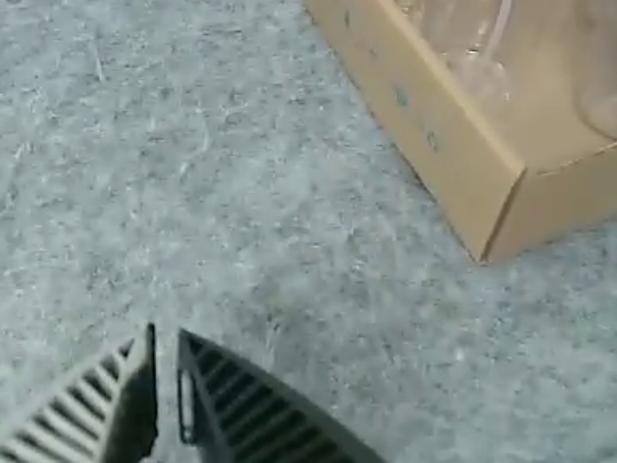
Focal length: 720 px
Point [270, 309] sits 22cm from the camera.
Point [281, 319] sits 22cm from the camera.
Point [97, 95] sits 26cm from the camera.
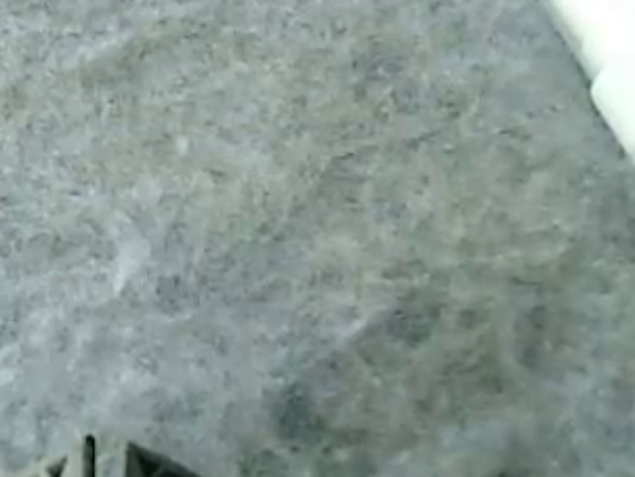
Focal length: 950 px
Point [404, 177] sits 17cm from the camera.
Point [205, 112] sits 17cm from the camera.
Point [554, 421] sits 15cm from the camera.
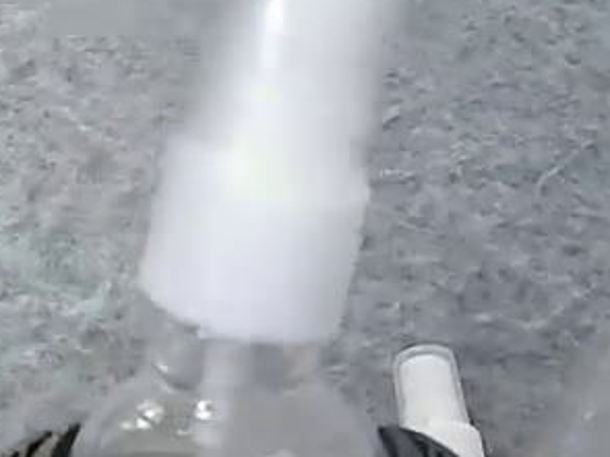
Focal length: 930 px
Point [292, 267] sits 11cm from the camera.
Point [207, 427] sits 12cm from the camera.
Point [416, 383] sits 24cm from the camera.
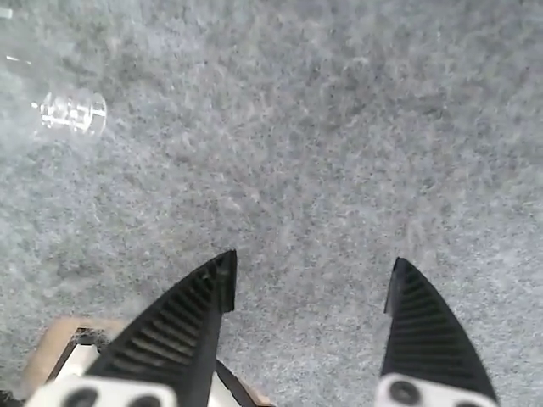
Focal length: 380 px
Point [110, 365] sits 8cm from the camera.
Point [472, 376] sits 8cm from the camera.
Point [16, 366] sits 21cm from the camera.
